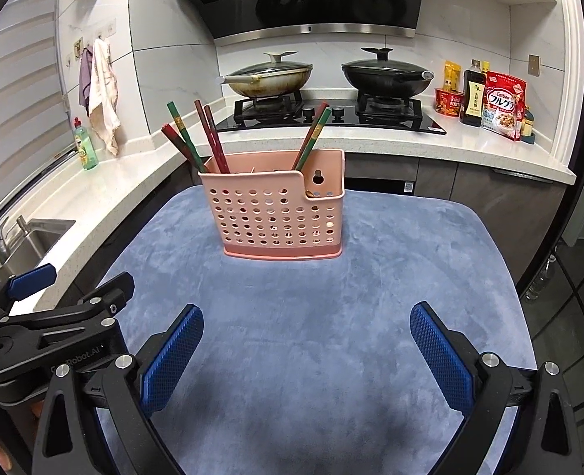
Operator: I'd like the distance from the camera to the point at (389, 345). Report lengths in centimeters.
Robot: 26cm
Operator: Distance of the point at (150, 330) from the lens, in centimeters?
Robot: 29cm
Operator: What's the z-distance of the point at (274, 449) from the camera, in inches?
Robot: 7in
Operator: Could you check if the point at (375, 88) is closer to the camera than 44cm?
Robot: no
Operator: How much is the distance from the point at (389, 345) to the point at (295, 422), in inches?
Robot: 5in
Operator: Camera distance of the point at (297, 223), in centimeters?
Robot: 34cm
